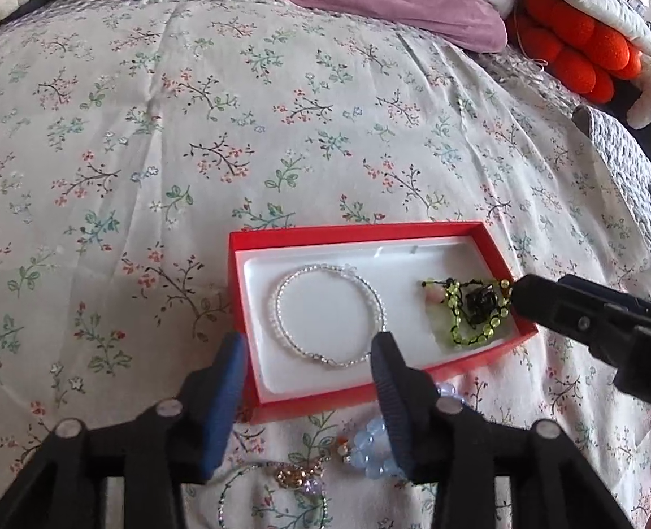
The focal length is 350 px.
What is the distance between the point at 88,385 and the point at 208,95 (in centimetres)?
27.1

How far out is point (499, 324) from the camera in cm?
19.9

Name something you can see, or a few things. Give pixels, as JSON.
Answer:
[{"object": "thin beaded bangle", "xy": [273, 515]}, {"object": "clear beaded bracelet", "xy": [330, 315]}]

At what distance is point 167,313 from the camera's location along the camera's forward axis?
19.8 cm

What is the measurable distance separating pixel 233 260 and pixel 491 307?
0.162m

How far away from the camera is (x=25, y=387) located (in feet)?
0.467

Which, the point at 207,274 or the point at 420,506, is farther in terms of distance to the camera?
the point at 207,274

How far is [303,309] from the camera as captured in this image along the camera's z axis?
7.45 inches

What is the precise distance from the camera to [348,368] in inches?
6.96

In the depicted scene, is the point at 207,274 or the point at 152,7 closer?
the point at 207,274

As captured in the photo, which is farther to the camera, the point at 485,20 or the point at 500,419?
the point at 485,20

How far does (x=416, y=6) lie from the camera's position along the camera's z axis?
50.1cm

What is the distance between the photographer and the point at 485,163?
14.26 inches

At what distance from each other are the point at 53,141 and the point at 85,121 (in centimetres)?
3.8

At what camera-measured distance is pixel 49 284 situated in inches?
7.05

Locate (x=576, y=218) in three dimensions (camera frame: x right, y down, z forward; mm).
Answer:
(337, -58, 374)

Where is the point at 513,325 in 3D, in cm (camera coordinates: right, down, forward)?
(12.9, 4.2, 21.1)

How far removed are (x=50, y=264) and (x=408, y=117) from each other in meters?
0.378
